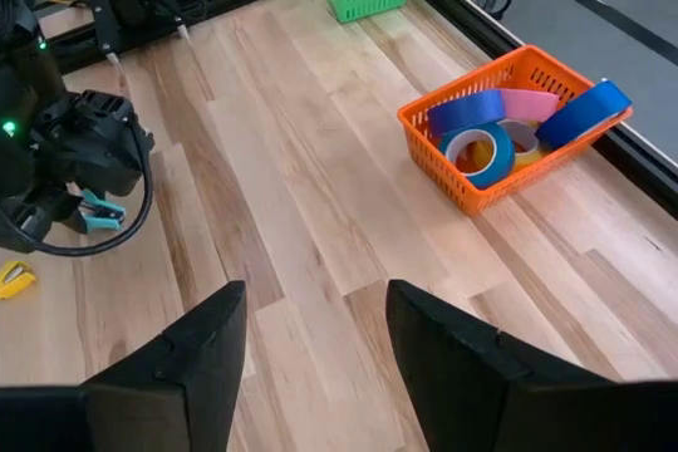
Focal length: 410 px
Query: If the gripper sweeps from the far left of the camera view to the far right, does it pass the tape after or before passing its current position?
Result: after
Query: Seen from the wrist camera, if the tape were carried over to a box held by the gripper, which way would the tape move, right or left?
Result: left
